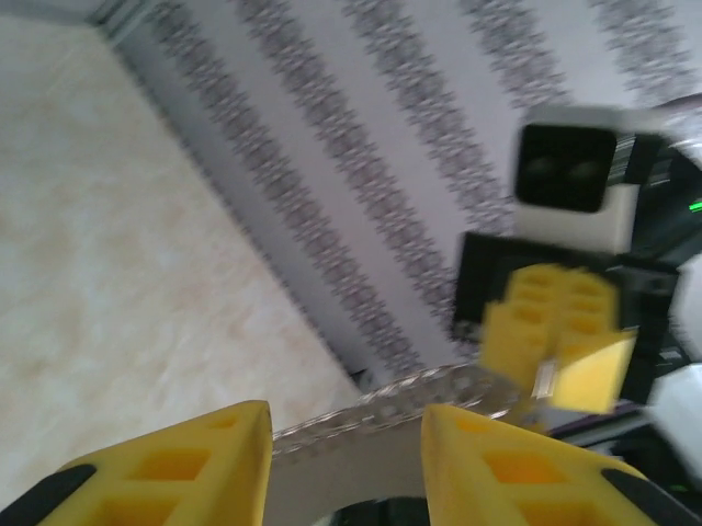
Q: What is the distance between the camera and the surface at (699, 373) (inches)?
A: About 12.8 in.
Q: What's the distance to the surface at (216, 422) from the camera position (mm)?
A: About 80 mm.
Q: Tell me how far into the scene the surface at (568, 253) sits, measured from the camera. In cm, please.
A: About 20.6 cm.
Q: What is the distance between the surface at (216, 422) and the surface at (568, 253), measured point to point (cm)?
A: About 18.6 cm.
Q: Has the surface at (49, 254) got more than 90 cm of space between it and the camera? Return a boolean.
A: False
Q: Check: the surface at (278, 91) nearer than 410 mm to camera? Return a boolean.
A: False
